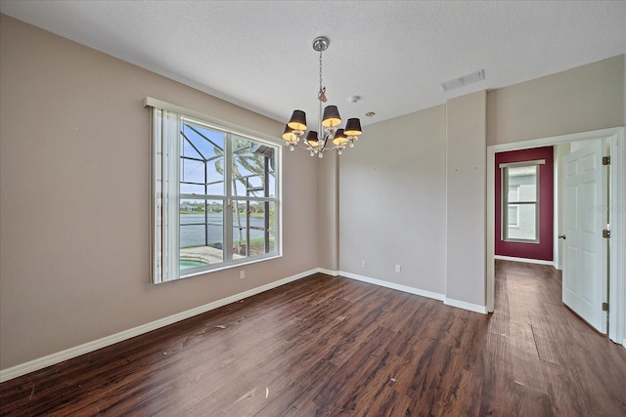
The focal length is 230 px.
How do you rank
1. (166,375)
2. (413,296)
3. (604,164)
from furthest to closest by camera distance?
(413,296), (604,164), (166,375)

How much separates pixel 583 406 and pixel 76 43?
16.8 feet

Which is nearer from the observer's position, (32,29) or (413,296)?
(32,29)

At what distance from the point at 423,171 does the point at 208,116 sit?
10.7 ft

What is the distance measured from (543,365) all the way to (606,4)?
2.96 m

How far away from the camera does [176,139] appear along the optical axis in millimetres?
2740

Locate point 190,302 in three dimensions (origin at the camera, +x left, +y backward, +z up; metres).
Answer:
(1.57, -2.91, -1.20)

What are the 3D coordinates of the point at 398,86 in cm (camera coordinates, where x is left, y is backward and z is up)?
(-111, -294, 159)

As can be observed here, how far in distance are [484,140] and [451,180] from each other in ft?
2.08

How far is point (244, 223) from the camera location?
12.1 feet

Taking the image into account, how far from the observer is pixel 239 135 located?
3521 millimetres

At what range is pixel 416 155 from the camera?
3.71 metres

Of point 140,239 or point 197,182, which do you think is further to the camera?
point 197,182

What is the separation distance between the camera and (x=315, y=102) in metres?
3.35

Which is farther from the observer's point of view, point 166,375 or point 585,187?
point 585,187

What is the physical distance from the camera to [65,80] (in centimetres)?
210

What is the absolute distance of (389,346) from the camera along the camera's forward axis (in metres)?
2.31

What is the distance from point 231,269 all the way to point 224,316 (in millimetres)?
669

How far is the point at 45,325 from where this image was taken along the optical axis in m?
1.99

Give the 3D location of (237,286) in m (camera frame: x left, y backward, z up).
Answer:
(1.14, -3.42, -1.18)

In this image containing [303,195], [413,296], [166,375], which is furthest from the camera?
[303,195]

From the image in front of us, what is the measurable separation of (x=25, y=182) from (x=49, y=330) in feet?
4.30

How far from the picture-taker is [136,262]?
249 cm
